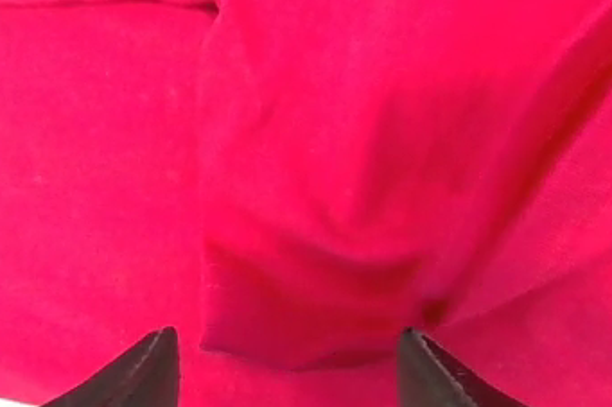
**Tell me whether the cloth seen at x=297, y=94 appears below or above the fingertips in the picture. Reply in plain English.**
In the picture, the cloth seen at x=297, y=94 is above the fingertips.

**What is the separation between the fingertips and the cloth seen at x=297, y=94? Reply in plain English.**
roughly 6 cm

